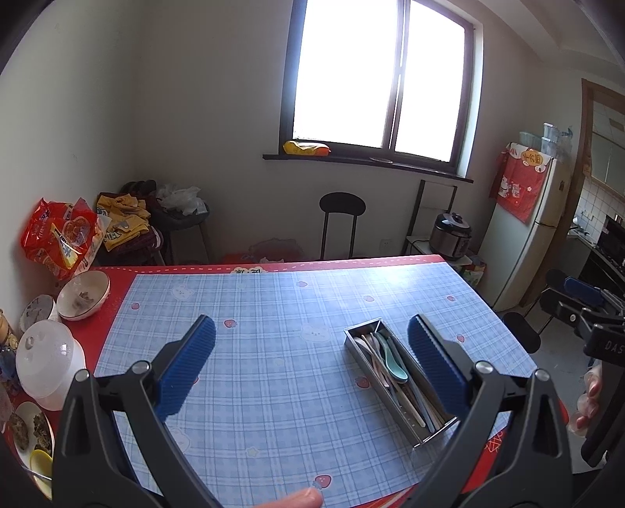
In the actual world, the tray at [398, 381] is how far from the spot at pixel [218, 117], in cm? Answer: Roughly 131.1 centimetres in a straight line.
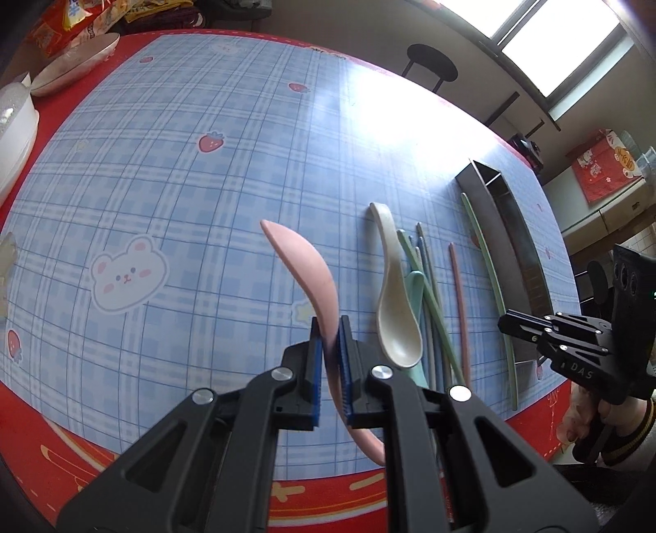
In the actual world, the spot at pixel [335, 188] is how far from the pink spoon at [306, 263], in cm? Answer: Roughly 14.9 centimetres in a straight line.
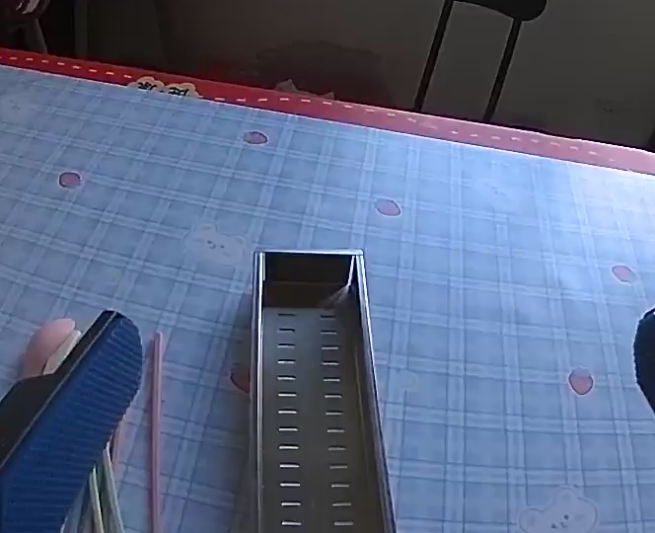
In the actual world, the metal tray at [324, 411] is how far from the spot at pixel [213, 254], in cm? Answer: Roughly 19.4 centimetres in a straight line.
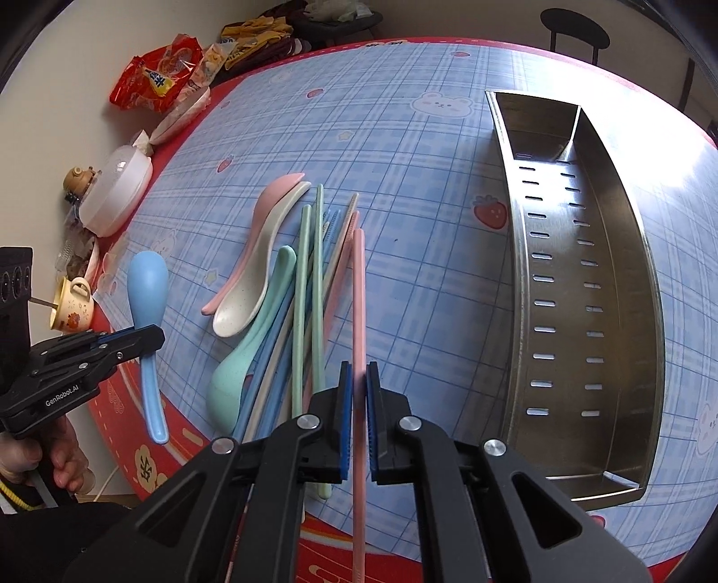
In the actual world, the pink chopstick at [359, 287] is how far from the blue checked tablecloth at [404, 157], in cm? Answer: Roughly 13.8 centimetres in a straight line.
